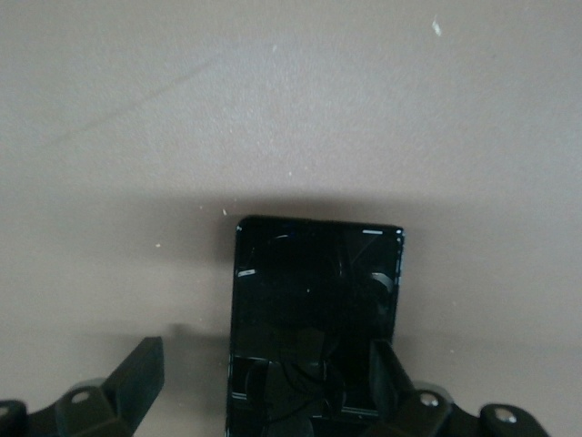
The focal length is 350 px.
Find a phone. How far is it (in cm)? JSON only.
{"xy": [316, 282], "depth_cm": 14.7}
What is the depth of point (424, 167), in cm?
15.3
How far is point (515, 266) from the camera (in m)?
0.158
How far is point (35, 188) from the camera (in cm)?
15.6
